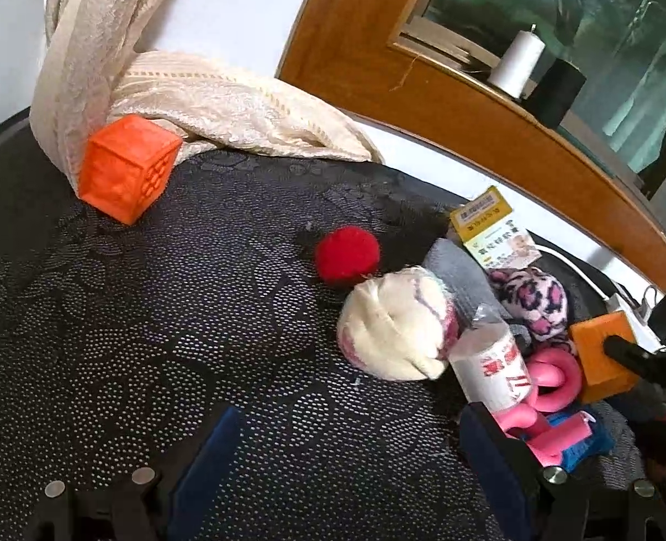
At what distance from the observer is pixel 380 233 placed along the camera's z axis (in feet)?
0.979

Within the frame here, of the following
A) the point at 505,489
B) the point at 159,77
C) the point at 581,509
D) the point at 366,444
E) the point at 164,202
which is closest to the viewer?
the point at 581,509

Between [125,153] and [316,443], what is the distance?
20.5 cm

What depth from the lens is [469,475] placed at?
15.3 cm

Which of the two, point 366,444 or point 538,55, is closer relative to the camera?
point 366,444

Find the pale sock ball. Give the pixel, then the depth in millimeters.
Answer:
(393, 328), 168 millimeters

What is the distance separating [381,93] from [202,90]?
214 millimetres

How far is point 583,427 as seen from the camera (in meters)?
0.136

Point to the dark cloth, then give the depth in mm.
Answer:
(67, 340), 135 mm

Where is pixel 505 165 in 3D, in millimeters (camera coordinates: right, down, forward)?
(249, -161, 439)

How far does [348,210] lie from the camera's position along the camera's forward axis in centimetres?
30.7

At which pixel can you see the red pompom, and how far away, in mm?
[347,255], 209 mm

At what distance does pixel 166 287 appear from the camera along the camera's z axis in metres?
0.183

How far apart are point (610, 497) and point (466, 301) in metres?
0.163

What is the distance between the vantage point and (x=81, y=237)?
7.33 inches

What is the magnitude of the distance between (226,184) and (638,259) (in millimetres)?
816

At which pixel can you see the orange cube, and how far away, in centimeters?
(125, 174), 18.6 centimeters

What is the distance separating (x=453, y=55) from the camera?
0.411 metres

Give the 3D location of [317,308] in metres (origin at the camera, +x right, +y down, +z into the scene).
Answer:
(-0.010, 0.024, 0.210)

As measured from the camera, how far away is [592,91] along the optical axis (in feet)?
1.837

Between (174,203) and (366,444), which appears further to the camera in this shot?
(174,203)
